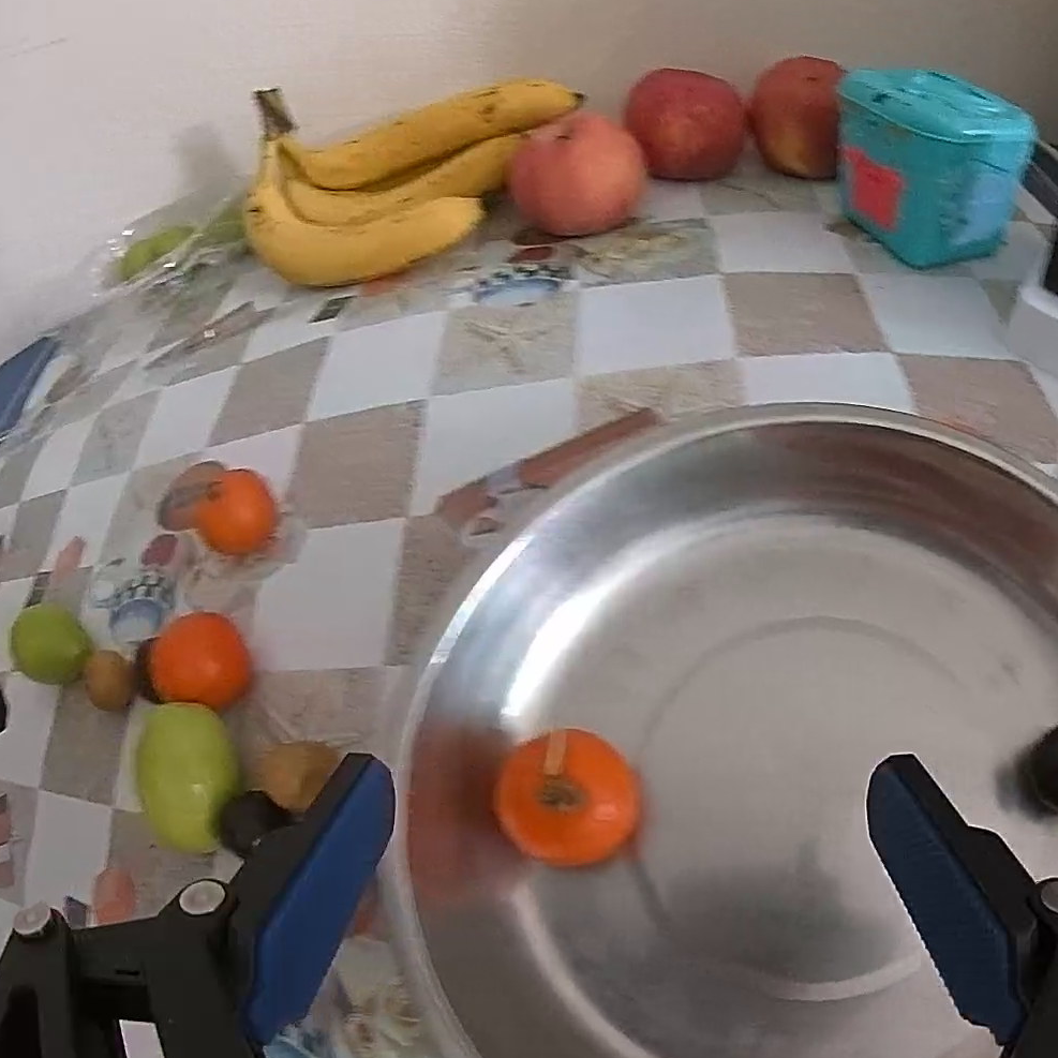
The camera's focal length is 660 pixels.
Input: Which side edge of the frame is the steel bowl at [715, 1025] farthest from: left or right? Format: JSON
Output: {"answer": "left"}
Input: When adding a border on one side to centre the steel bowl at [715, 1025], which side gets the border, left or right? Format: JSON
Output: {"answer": "right"}
